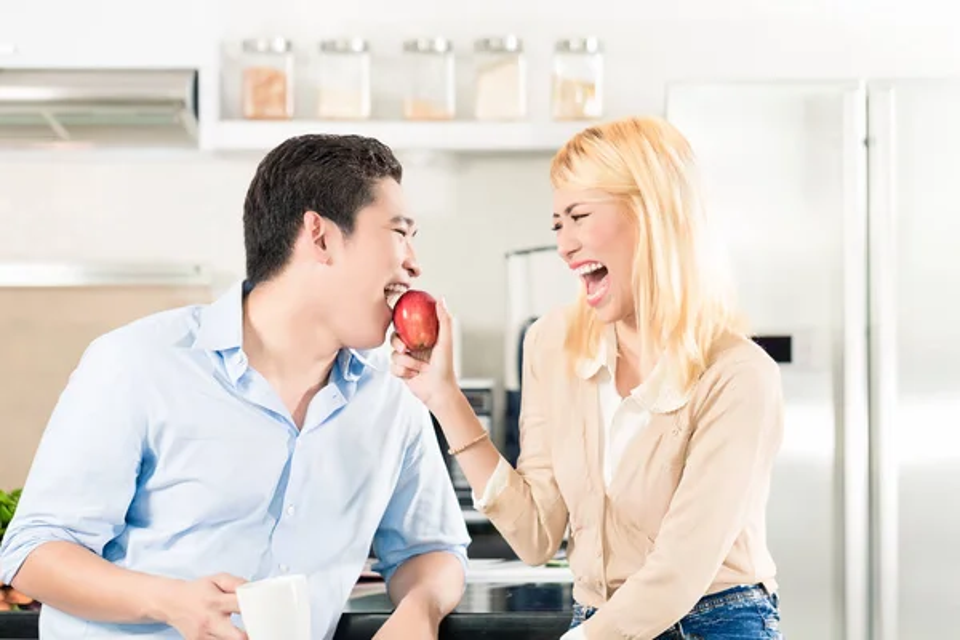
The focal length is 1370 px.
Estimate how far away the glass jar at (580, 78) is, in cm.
370.5
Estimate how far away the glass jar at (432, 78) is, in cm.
374.2
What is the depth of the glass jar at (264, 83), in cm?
372.1
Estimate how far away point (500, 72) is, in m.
3.734
